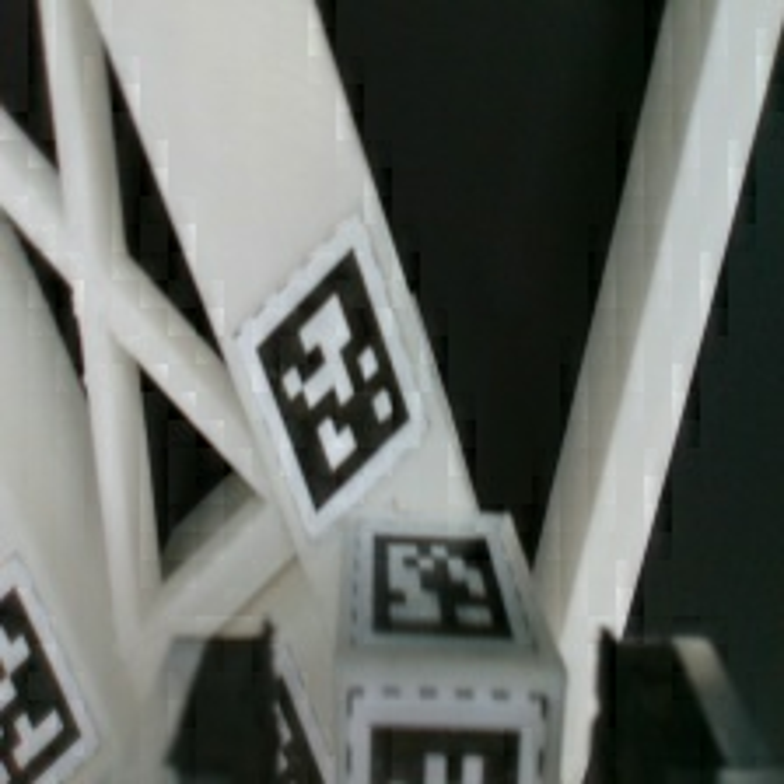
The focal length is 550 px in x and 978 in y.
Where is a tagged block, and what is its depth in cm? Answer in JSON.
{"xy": [449, 666], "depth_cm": 7.9}
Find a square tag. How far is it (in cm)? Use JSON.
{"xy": [327, 365], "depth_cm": 10.5}
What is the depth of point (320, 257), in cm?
10.2
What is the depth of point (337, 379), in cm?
10.5
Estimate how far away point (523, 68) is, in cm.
17.3
